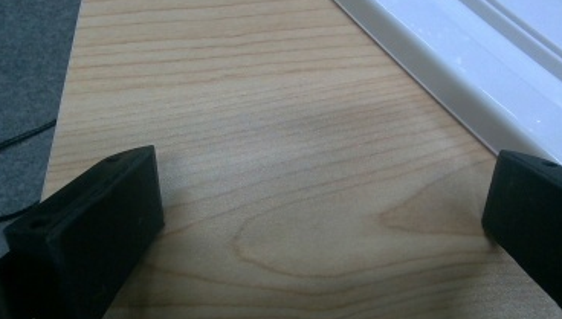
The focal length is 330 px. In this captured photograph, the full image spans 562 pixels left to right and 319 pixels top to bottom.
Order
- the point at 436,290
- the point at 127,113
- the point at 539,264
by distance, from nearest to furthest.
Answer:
the point at 539,264, the point at 436,290, the point at 127,113

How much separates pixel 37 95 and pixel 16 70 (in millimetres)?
107

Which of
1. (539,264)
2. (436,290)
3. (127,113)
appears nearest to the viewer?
(539,264)

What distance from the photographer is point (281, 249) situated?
0.094 meters

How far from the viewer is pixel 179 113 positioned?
0.366ft

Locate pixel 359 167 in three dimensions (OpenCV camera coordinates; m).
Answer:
(0.025, 0.002, 0.104)

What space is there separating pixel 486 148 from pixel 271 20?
90 mm

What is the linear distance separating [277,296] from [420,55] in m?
0.095

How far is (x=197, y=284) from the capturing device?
0.091 meters

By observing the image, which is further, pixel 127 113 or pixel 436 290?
pixel 127 113

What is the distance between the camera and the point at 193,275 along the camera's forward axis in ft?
0.300

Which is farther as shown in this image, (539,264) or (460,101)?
(460,101)

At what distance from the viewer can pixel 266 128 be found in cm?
10.9

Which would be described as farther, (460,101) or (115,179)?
(460,101)

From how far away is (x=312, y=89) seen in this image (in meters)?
0.115

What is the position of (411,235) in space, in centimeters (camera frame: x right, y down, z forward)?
(3.8, 2.2, 9.6)

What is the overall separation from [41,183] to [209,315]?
0.802 meters

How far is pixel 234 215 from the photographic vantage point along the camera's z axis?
0.098 metres

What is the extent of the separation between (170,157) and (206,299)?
0.044 metres

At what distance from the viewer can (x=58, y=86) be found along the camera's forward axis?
2.684 feet

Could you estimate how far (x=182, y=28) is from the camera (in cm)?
12.6

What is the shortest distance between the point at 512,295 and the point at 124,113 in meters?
0.129

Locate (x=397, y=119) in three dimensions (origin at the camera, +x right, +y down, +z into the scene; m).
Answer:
(0.040, -0.013, 0.110)
